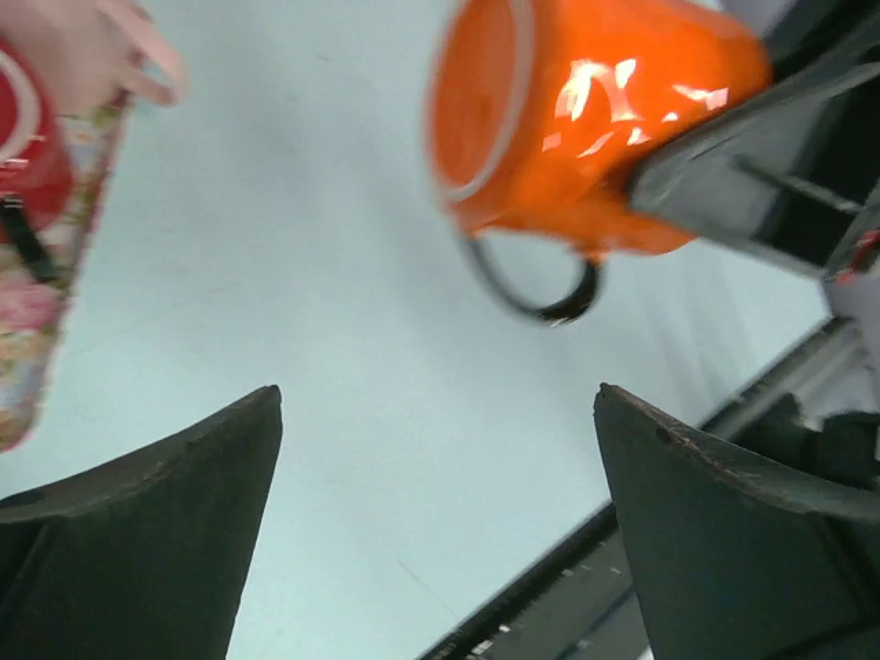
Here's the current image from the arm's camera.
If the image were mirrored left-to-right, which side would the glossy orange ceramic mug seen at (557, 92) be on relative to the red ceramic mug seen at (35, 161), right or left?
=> left
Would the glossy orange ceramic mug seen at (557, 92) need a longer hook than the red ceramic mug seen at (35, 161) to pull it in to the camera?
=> no
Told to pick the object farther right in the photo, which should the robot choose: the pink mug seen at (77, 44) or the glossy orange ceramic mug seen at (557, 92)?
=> the glossy orange ceramic mug
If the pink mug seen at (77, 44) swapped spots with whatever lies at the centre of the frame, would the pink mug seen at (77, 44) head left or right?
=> right
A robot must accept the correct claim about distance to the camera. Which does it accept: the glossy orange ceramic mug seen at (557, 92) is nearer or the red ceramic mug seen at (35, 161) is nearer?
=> the glossy orange ceramic mug is nearer
